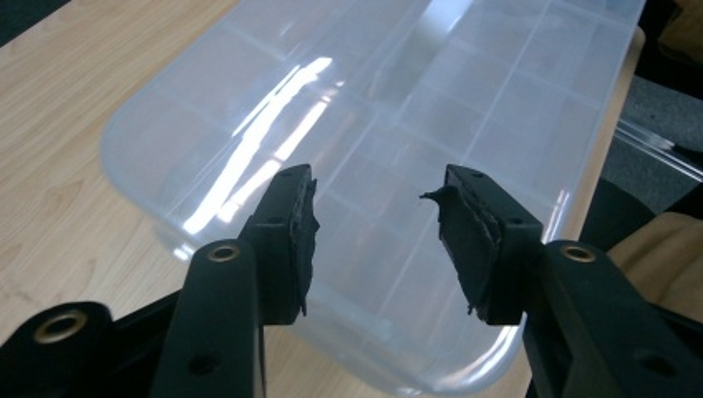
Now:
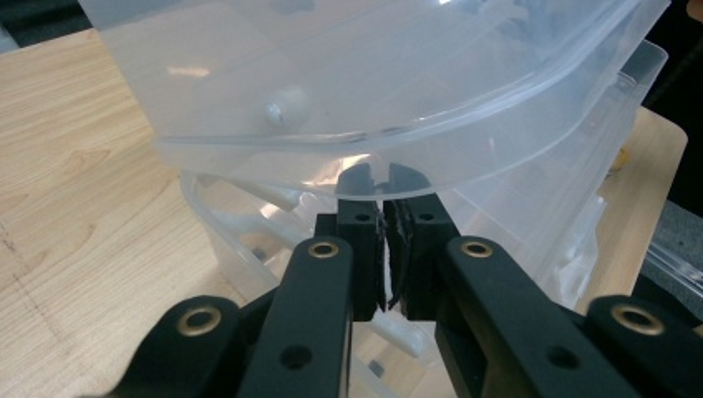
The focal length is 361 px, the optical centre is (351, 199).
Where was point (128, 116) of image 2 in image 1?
[87, 140]
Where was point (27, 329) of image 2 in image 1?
hidden
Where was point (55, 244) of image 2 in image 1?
[65, 285]
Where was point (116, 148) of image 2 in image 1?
[87, 177]
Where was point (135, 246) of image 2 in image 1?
[137, 270]
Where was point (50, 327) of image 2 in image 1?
hidden
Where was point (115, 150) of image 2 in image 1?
[86, 179]
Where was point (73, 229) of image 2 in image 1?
[76, 267]
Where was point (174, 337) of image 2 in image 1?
on the gripper
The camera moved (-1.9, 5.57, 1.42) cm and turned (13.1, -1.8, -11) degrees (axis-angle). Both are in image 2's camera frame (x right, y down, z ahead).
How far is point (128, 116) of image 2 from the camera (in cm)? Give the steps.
Same point in image 1: (87, 140)
Lens distortion: small
Without the rotation = (87, 140) rotated by (-13.1, 1.8, 11) degrees = (118, 177)
Parallax in y = 177 - 116 = 61 px
Pixels from centre = 177 - 199 = -22 px
Depth = (focal length * move down - pixels from centre * move ahead) / parallax = (361 * 5.57 - (-22) * 1.42) / 61 = (2010.77 - (-31.24)) / 61 = 2042.01 / 61 = 33.5 cm
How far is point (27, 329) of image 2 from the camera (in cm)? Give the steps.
Same point in image 1: hidden, so can't triangulate
Estimated depth ≈ 22.9 cm
